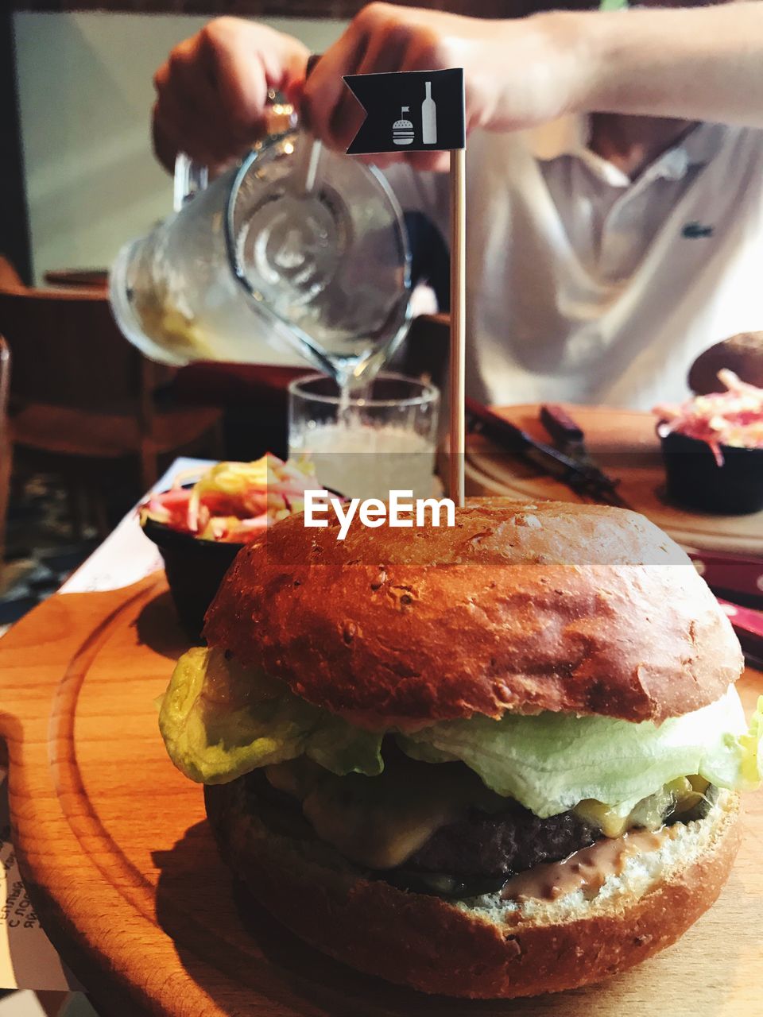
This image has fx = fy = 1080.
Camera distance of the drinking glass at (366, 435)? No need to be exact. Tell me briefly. 517 millimetres from the camera.
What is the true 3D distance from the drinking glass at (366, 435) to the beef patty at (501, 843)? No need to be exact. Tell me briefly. I'd say 285 millimetres.
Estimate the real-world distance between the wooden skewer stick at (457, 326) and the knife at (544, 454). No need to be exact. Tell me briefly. Best guess: 307 millimetres.
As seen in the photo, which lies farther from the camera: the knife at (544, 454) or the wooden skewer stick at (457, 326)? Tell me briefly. I think the knife.
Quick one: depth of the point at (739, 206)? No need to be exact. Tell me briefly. Roughly 707 millimetres from the viewpoint.
